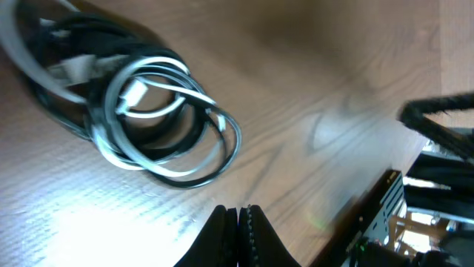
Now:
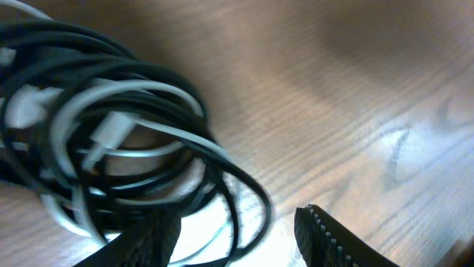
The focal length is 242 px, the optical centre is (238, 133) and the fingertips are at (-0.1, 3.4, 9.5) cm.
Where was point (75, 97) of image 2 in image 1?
[128, 64]
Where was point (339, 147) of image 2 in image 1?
[276, 122]
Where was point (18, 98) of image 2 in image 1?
[78, 62]
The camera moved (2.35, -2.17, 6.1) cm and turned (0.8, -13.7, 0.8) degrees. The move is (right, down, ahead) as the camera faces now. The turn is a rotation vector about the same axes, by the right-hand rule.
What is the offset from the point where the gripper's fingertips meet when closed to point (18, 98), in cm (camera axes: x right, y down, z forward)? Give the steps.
Match in image 1: (78, 62)
Lens distortion: small
Corrected for the turn = (78, 62) rotated by (-0.8, 13.7, -0.8) degrees = (151, 75)
Shift in x = 151 - 18 = 133 px
Pixels from centre = 151 - 238 = -87 px
Depth = (focal length * move right - pixels from centre * move ahead) / shift = (242 * 2.35 - (-87) * 6.1) / 133 = (568.7 - (-530.7)) / 133 = 1099.4 / 133 = 8.3 cm
Right of the camera: about -7.7 cm
Down from the camera: about -1.2 cm
From the fingertips = (right, down, depth) - fingertips = (-7.7, -1.2, 8.3) - (-0.1, 3.4, 9.5) = (-7.6, -4.6, -1.2) cm
Between the fingers? no
